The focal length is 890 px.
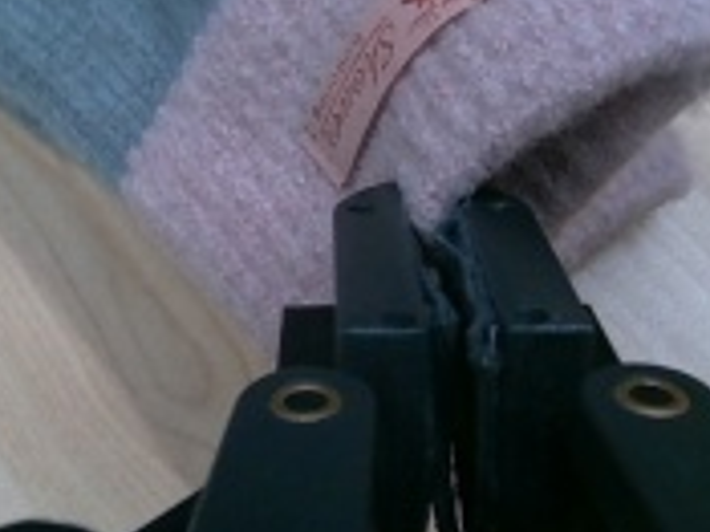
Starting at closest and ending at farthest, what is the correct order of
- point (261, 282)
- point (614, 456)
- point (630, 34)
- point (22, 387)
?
point (614, 456), point (630, 34), point (261, 282), point (22, 387)

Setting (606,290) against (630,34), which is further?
(606,290)

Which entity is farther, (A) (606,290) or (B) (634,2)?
(A) (606,290)

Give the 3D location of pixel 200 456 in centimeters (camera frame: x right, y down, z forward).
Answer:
(-2.8, 3.4, 16.0)

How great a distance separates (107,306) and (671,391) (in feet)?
0.392

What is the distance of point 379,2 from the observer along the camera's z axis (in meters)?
0.099

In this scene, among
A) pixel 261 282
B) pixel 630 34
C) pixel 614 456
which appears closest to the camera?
pixel 614 456

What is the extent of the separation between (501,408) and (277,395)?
2.0 centimetres

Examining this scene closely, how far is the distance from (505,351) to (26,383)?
0.375 feet

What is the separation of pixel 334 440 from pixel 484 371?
0.69 inches

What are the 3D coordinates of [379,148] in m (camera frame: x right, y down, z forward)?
(0.003, -0.014, 0.101)

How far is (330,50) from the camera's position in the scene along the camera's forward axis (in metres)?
0.104

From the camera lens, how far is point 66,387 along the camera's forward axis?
0.163m

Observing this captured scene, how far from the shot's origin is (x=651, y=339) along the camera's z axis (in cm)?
16.9

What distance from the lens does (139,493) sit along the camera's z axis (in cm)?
15.8

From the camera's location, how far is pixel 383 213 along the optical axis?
94mm

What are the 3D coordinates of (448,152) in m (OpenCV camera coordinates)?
(0.010, -0.012, 0.095)

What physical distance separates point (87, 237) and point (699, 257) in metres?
0.120

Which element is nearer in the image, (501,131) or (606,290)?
(501,131)

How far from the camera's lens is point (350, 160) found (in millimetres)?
102

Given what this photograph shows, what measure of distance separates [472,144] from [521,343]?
2.6cm

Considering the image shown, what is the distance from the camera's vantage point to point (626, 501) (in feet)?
0.208

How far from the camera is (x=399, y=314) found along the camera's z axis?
0.078 m
